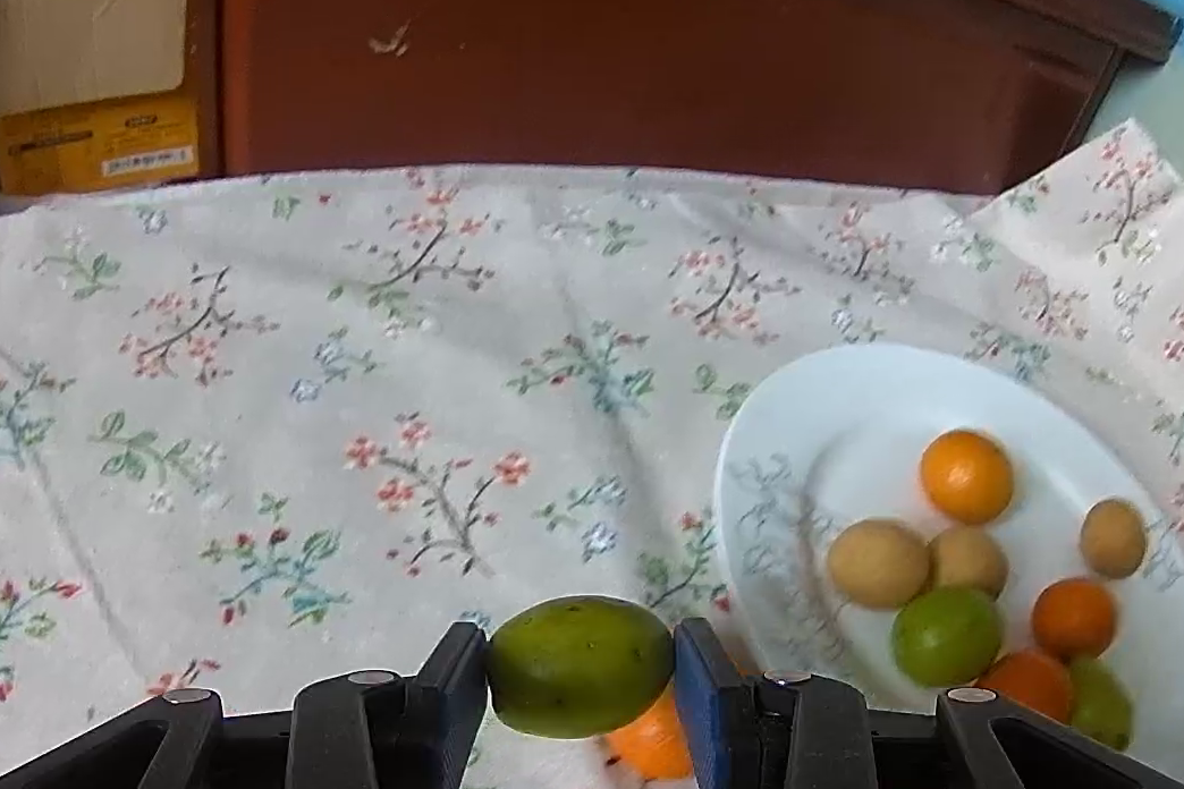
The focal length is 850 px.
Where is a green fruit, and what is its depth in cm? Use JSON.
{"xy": [582, 667], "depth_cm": 14.4}
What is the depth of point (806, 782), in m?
0.079
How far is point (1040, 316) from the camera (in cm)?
39.1
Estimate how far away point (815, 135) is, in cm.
37.2
